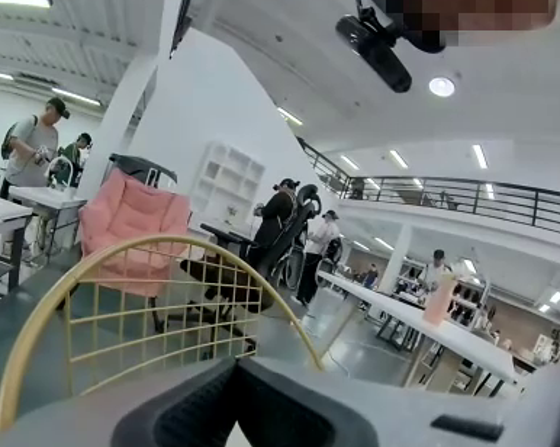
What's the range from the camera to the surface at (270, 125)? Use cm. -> 392
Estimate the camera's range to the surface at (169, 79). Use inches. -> 112
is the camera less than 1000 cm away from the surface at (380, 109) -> Yes.
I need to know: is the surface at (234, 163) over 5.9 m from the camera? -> No.
